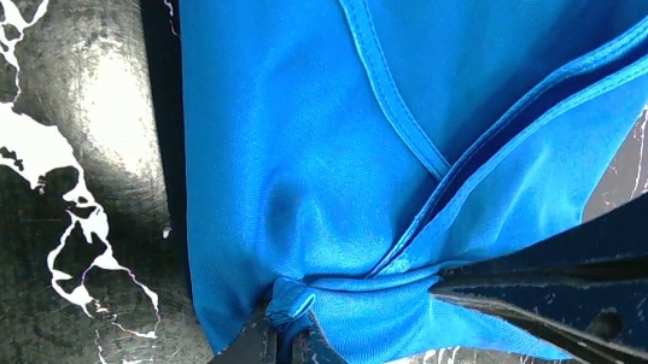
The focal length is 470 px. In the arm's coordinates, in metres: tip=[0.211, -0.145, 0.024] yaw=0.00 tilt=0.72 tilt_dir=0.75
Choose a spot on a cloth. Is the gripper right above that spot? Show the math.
Cloth: pixel (402, 119)
Going straight down, the gripper lands at: (262, 292)
Error right in the picture ~ 0.055 m
Error up in the picture ~ 0.056 m
Picture right, in the arm's axes = (cos(yaw), sin(yaw)) = (cos(0.00), sin(0.00)) = (1.000, 0.000)
Picture up, in the arm's axes = (-sin(yaw), cos(yaw)) = (0.000, 1.000)
Move = error right * picture right + error up * picture up = 0.055 * (1.000, 0.000) + 0.056 * (0.000, 1.000) = (0.055, 0.056) m
New position = tip + move = (0.211, -0.145) + (0.055, 0.056) = (0.266, -0.089) m
Distance to move = sqrt(0.055**2 + 0.056**2) = 0.078 m
Lined up (within 0.02 m)? 0.078 >= 0.02, so no
